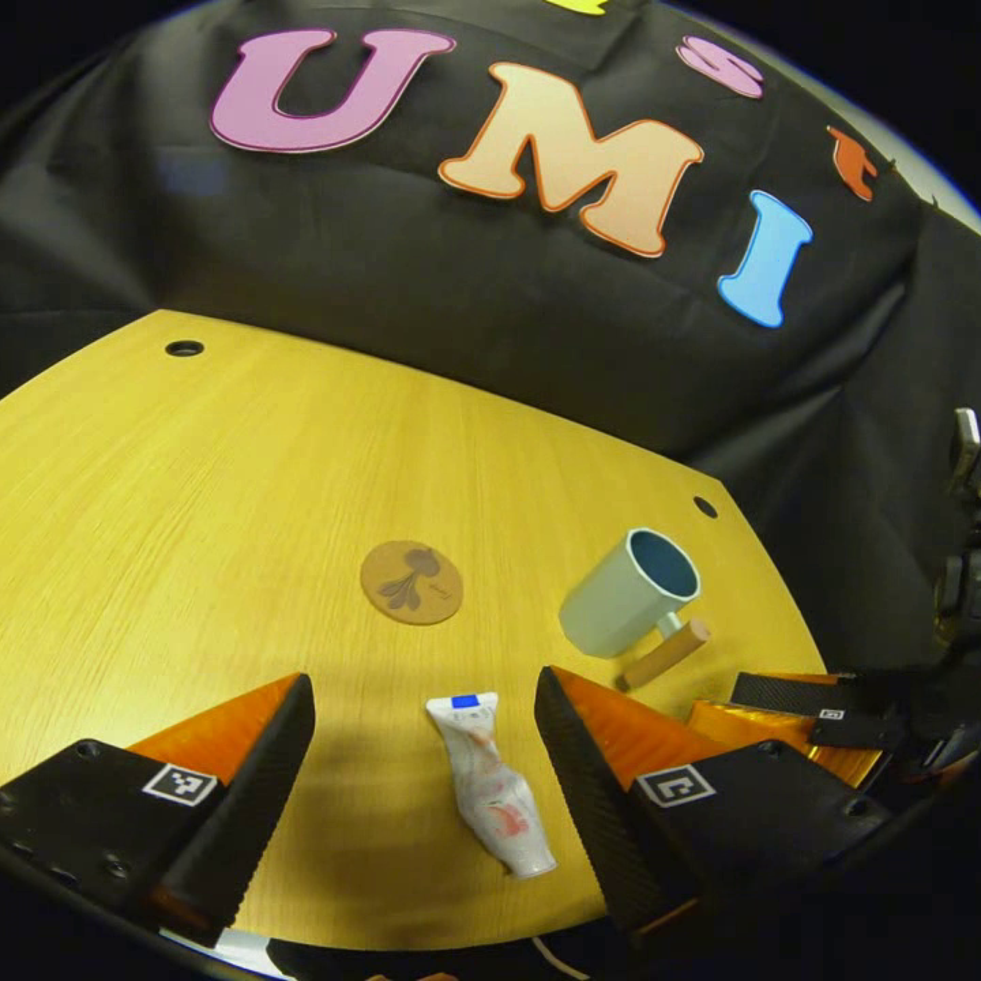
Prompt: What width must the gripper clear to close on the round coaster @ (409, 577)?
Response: Approx. 8.1 centimetres

